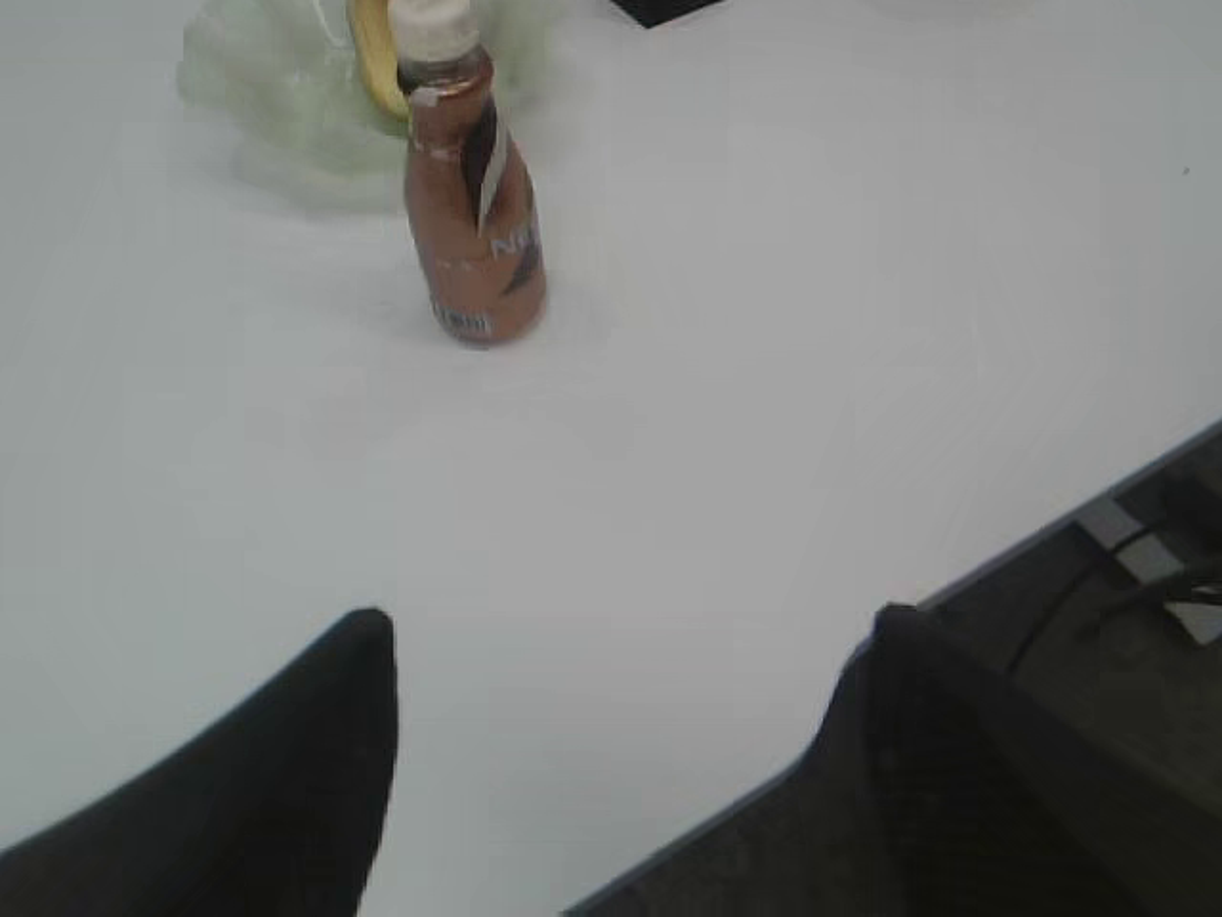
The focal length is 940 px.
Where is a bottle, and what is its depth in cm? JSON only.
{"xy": [468, 190], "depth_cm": 39.8}
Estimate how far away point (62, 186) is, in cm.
55.9
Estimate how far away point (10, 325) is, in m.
0.489
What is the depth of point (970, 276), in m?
0.500
